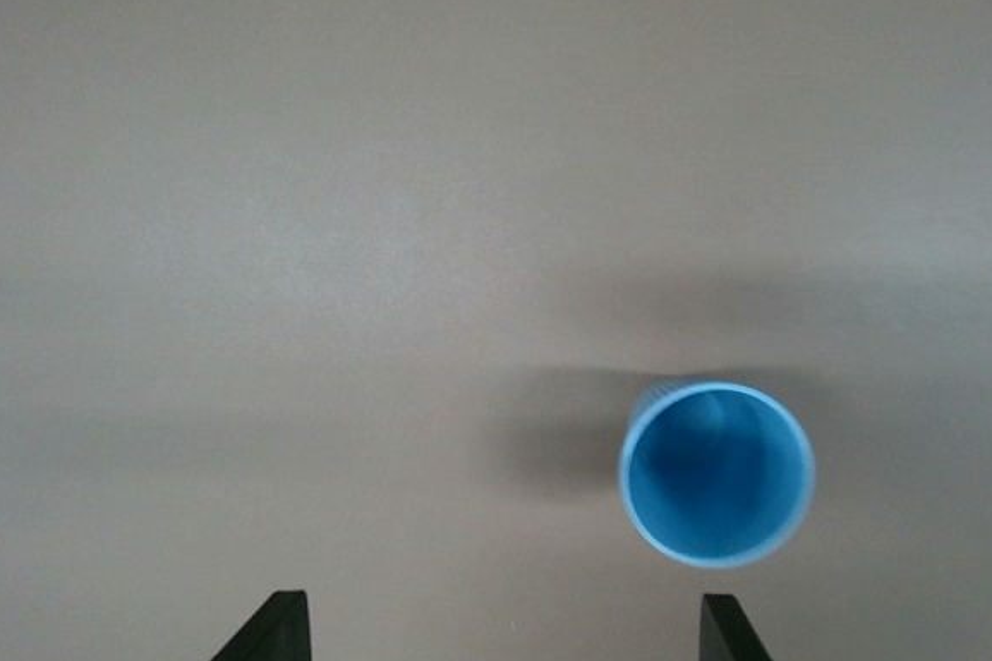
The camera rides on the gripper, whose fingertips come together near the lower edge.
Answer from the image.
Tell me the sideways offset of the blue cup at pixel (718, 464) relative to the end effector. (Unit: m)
0.106 right
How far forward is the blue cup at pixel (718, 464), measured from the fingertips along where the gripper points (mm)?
209
